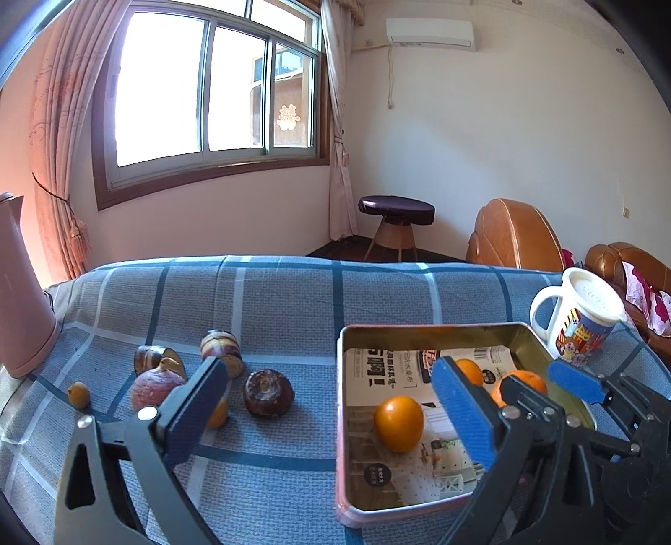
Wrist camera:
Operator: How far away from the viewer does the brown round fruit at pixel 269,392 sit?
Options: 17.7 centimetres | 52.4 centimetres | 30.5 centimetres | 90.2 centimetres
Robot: 17.7 centimetres
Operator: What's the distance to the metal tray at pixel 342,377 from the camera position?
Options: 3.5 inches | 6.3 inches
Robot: 6.3 inches
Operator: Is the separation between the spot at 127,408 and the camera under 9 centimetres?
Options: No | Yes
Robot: No
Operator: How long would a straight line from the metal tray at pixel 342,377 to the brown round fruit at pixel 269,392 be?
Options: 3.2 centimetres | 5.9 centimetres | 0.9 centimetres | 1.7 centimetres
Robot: 5.9 centimetres
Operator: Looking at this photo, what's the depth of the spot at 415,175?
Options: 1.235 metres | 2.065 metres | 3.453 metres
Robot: 2.065 metres
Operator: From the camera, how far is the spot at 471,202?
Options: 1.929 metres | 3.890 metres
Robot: 1.929 metres
